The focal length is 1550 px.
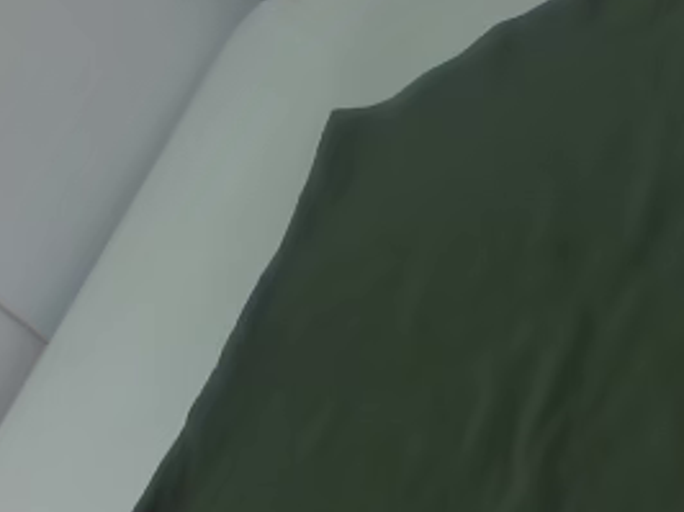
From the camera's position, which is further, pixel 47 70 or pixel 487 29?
pixel 47 70

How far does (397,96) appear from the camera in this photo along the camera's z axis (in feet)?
2.862

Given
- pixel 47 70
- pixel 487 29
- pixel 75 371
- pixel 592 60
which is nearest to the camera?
pixel 592 60

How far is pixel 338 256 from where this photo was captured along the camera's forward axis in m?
0.785

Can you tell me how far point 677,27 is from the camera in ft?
2.154

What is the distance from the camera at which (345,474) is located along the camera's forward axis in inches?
24.15

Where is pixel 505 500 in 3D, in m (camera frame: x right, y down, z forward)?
(0.054, 0.081, 0.510)

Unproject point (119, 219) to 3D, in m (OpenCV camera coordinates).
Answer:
(-0.166, -0.026, 1.190)

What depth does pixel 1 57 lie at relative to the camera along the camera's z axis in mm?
1168

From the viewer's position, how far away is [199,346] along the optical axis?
857 mm

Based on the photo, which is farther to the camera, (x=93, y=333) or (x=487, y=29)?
(x=93, y=333)

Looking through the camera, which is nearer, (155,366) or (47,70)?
(155,366)

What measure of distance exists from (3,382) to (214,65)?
338 millimetres

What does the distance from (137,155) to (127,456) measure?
0.430 m

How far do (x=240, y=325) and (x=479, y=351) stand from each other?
241mm

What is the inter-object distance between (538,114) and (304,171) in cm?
24.3

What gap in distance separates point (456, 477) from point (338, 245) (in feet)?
0.870

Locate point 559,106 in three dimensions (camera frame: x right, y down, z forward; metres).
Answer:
(0.097, -0.067, 0.697)

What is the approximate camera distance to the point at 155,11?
1.267 meters

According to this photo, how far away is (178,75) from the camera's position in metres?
1.264

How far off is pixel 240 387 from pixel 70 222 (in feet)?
1.434

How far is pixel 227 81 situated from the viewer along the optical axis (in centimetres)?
122.2

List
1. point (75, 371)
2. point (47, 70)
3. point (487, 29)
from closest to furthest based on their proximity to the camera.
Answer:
point (487, 29), point (75, 371), point (47, 70)
